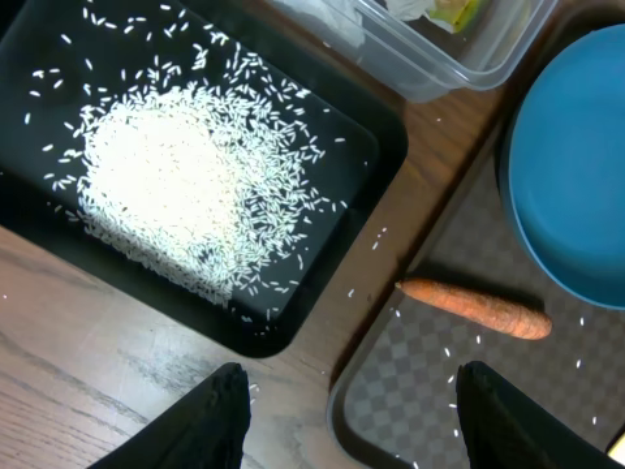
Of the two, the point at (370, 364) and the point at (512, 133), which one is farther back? the point at (370, 364)
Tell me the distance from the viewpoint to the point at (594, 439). around 34.3 cm
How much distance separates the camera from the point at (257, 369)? around 31.9 cm
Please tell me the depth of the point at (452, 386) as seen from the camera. around 32.9 cm
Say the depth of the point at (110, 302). around 30.8 cm
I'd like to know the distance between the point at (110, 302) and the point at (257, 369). around 11.4 cm
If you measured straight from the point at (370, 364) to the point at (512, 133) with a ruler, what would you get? around 19.7 cm
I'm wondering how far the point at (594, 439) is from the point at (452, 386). around 14.4 cm
